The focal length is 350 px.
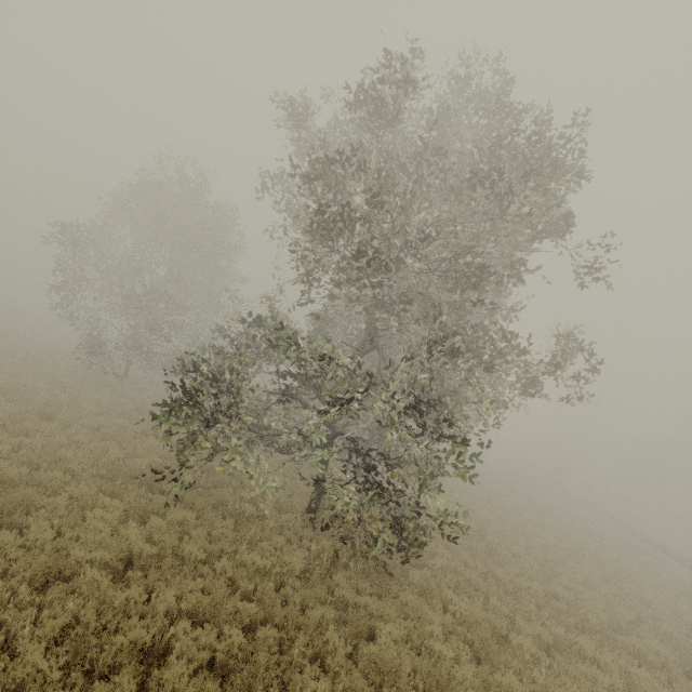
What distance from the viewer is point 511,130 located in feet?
25.6

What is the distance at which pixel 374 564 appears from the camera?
400 inches

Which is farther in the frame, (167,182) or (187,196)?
(187,196)

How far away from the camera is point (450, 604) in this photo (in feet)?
30.9

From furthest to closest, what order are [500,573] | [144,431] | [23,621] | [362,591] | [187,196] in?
[187,196] → [144,431] → [500,573] → [362,591] → [23,621]

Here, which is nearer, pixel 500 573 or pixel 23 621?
pixel 23 621

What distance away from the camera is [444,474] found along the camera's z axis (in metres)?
7.06

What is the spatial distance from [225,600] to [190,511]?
10.4 ft

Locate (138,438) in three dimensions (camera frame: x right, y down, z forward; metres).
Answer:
(-8.81, 3.93, 14.72)

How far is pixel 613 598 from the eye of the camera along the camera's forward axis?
14773 millimetres

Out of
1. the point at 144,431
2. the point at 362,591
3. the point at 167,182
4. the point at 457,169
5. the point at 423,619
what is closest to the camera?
the point at 423,619

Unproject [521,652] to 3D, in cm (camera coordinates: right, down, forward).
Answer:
(431, 752, 849)

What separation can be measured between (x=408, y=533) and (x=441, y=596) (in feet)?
10.8

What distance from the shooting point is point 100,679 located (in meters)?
5.10

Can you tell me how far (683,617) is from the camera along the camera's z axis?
578 inches

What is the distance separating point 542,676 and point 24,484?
1308 centimetres

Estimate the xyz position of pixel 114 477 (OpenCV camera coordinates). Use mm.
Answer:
(-7106, 4025, 10602)

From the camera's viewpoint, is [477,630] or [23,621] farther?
[477,630]

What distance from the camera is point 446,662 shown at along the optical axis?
7.29 meters
